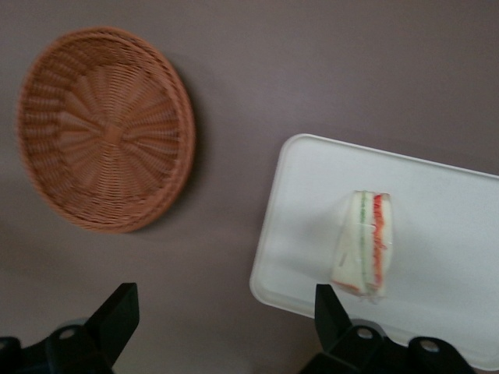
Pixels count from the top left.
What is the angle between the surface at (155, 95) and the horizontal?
8°

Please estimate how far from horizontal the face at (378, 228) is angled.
46°

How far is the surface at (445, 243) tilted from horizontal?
1°

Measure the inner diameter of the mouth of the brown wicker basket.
27.2 centimeters

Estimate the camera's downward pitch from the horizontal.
77°

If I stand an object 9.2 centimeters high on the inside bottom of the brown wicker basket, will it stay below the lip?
no

